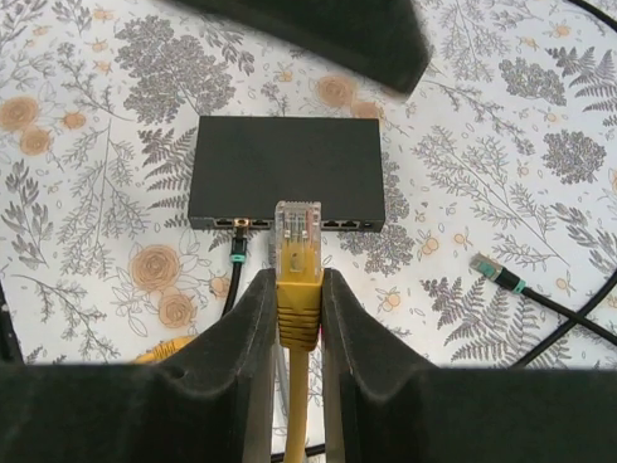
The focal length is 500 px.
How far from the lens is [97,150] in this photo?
0.444 m

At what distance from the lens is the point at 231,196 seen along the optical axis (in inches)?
15.74

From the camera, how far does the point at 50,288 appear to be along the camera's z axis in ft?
1.280

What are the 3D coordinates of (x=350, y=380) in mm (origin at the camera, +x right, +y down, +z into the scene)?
(6, 21, 69)

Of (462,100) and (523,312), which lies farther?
(462,100)

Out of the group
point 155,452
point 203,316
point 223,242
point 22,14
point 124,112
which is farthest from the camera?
point 22,14

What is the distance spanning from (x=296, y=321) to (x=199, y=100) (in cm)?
38.4

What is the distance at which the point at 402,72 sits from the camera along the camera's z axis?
0.360ft

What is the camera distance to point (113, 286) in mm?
392

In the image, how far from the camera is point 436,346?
1.243 feet

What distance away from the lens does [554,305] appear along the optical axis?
0.382 m

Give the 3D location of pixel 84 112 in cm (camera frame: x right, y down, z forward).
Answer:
(-21.1, -11.3, 46.1)

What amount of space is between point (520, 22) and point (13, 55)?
531 mm

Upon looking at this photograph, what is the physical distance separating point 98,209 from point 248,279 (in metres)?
0.145

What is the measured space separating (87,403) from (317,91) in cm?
47.0

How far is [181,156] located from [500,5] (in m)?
0.383

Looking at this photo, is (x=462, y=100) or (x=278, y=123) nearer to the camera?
(x=278, y=123)

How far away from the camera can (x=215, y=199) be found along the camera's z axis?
0.398 m

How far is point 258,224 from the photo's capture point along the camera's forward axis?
40.6 cm

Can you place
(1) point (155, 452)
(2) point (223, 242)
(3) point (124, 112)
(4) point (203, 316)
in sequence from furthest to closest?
(3) point (124, 112), (2) point (223, 242), (4) point (203, 316), (1) point (155, 452)

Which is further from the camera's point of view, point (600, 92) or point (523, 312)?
point (600, 92)

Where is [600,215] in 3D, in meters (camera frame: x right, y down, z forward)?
(0.254, -0.014, 0.429)

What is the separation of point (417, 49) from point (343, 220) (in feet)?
0.952
